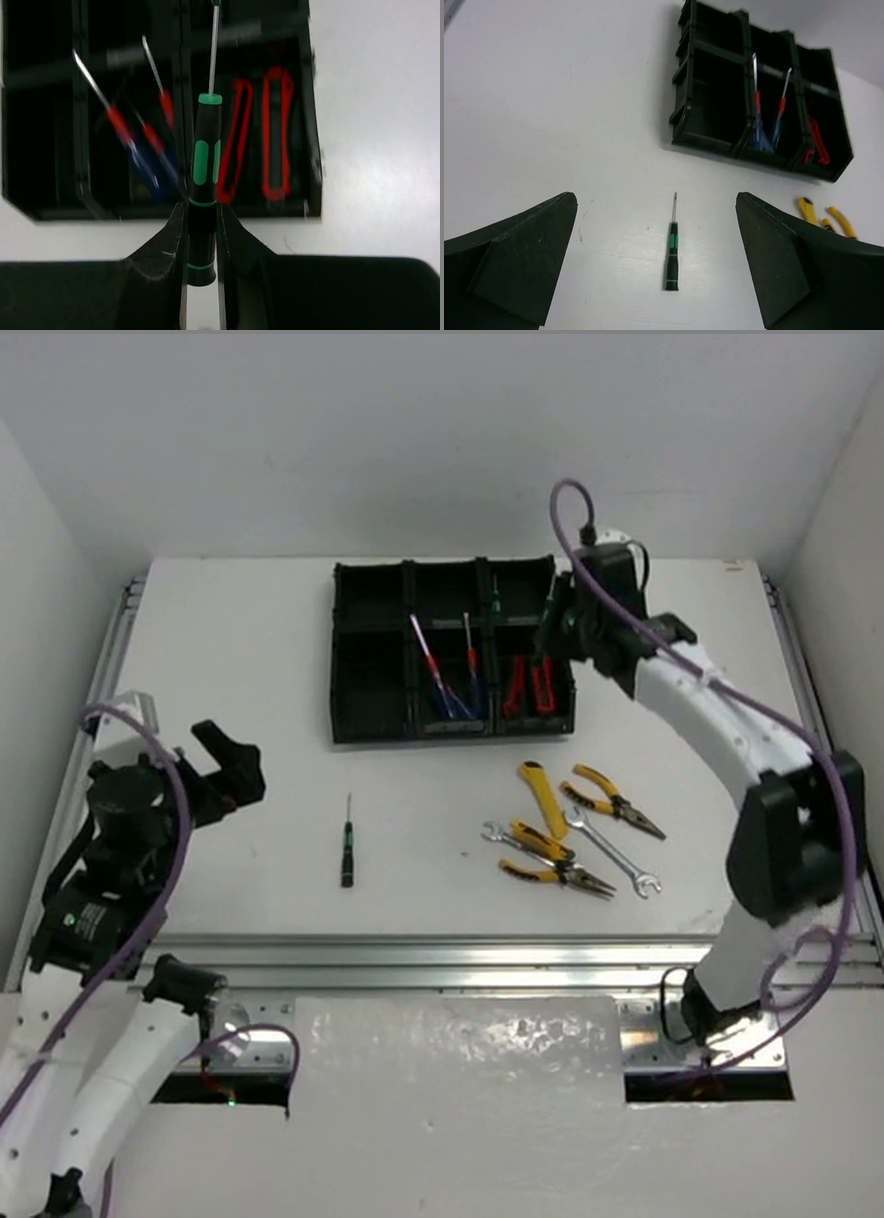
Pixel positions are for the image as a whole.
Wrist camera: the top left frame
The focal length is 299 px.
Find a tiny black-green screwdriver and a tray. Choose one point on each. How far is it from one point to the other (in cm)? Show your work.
Tiny black-green screwdriver: at (205, 162), depth ~ 13.0 cm
Tray: at (45, 154), depth ~ 40.4 cm
Offset across the image ~ 22.0 cm
Depth offset = 40.4 - 13.0 = 27.4 cm
Total distance = sqrt(offset across the image**2 + depth offset**2) = sqrt(22.0**2 + 27.4**2) = 35.1 cm
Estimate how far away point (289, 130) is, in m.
0.30
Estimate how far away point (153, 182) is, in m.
0.35
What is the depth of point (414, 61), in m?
0.29
